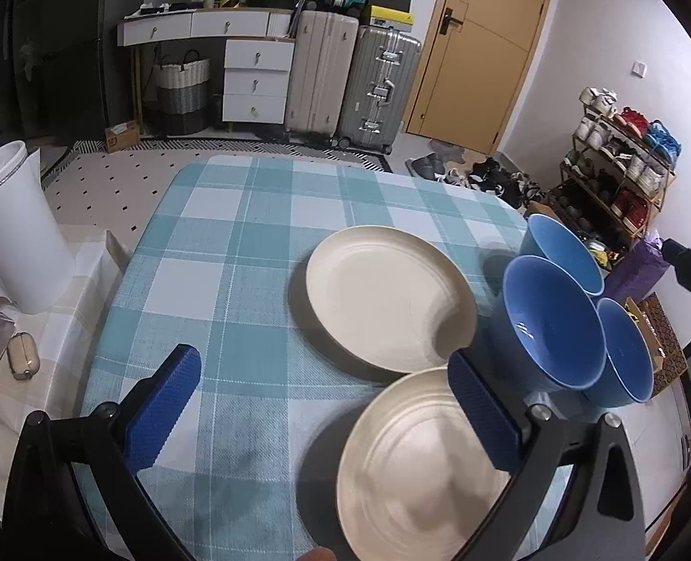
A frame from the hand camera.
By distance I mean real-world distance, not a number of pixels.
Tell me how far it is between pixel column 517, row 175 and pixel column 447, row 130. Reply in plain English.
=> Straight line: 81.7cm.
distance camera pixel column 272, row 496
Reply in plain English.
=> Depth: 20.3cm.
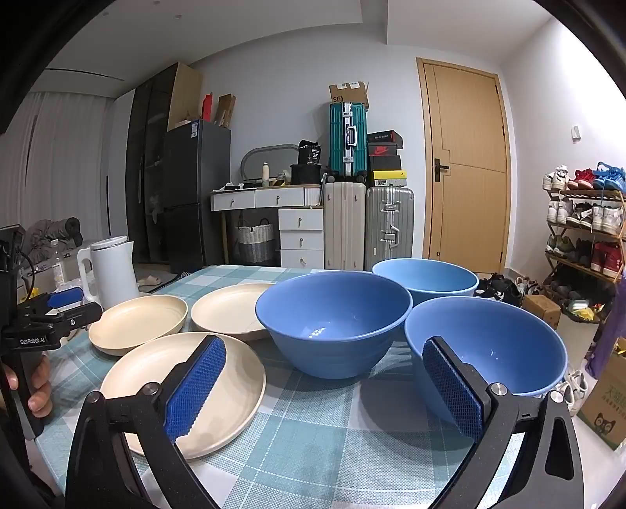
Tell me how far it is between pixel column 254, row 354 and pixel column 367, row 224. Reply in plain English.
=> Straight line: 171.8cm.
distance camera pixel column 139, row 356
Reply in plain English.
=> Depth: 24.1cm.
